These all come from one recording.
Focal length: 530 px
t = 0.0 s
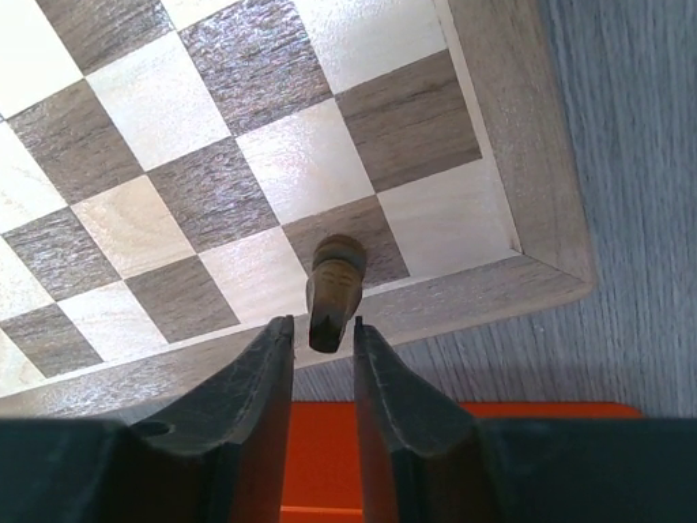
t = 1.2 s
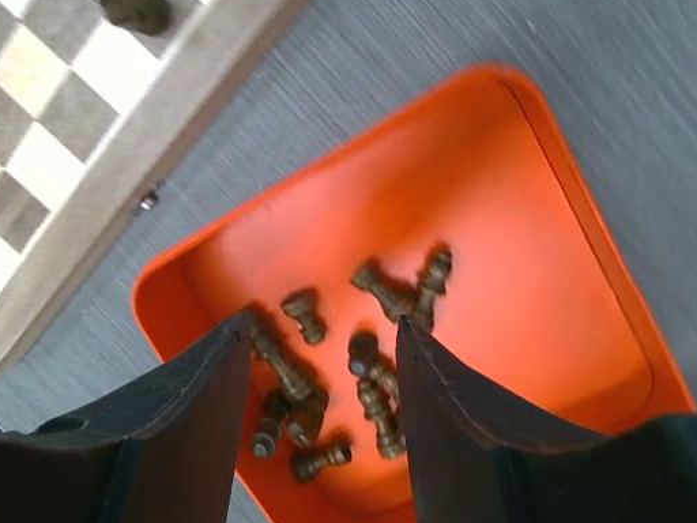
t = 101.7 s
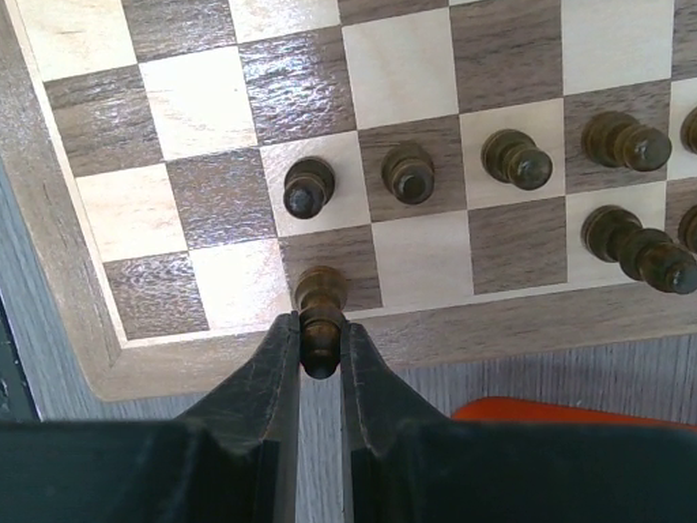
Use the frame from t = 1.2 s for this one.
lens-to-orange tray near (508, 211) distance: 24.7cm
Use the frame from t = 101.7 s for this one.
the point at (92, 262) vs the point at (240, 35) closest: The point at (240, 35)
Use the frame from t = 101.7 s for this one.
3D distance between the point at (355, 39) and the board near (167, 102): 5.9cm
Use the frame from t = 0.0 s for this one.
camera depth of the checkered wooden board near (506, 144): 14.0cm
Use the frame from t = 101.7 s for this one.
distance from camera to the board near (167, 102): 15.9cm
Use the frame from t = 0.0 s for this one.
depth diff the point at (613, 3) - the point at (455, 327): -3.1cm
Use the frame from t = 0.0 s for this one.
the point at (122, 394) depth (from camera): 20.9cm
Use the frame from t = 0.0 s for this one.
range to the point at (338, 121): 14.1cm
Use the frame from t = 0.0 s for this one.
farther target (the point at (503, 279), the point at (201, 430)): The point at (503, 279)
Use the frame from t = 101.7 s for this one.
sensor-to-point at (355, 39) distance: 15.3cm
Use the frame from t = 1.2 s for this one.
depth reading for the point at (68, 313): 29.4cm
